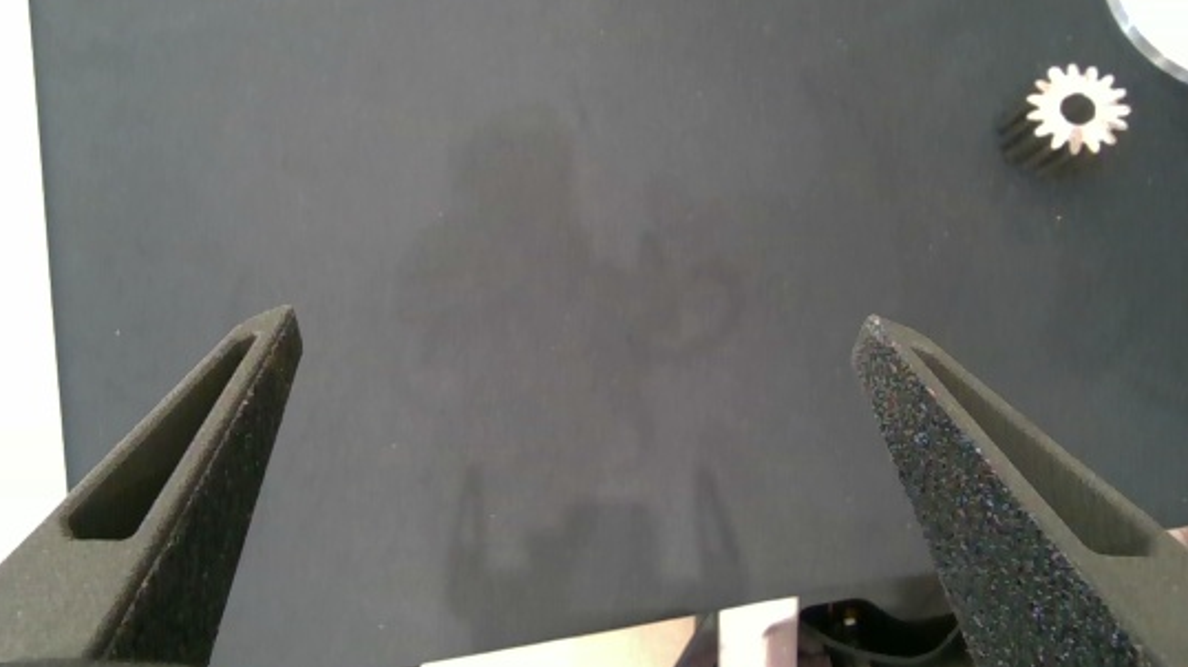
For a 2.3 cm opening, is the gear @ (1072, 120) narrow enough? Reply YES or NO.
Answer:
NO
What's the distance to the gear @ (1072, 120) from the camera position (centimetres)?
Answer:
32.7 cm
